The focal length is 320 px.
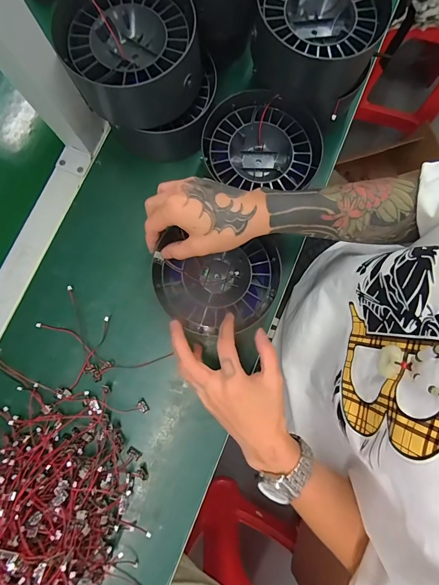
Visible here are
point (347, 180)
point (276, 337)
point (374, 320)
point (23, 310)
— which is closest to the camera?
point (374, 320)

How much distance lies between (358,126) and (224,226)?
111.7 cm

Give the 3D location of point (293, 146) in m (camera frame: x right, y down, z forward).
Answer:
(0.091, -0.178, 0.377)

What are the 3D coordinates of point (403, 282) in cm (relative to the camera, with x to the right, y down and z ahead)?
(16.3, -0.9, 27.3)

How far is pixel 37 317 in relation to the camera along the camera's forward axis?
403 mm

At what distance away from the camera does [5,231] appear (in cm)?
62.9

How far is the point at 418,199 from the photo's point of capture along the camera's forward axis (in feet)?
1.056

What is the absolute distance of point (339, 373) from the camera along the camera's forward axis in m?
0.354

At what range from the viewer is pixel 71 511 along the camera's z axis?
343 millimetres

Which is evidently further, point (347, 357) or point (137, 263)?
point (137, 263)

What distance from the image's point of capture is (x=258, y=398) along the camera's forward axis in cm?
31.0

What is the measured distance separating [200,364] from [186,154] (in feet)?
0.894

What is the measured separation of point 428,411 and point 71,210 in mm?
440

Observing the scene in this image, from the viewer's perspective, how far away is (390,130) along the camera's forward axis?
1132 millimetres

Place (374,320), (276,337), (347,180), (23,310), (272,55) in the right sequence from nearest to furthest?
(374,320), (272,55), (23,310), (276,337), (347,180)

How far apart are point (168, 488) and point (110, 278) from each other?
25.8cm

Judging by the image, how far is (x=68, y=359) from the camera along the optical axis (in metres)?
0.395

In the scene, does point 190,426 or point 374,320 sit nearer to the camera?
point 374,320

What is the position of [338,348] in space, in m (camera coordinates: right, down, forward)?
(0.140, 0.064, 0.368)

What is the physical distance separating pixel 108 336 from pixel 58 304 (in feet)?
0.239

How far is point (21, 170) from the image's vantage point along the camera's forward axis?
619mm

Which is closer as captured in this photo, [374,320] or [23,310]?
[374,320]

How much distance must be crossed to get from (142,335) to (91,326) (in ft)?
0.211
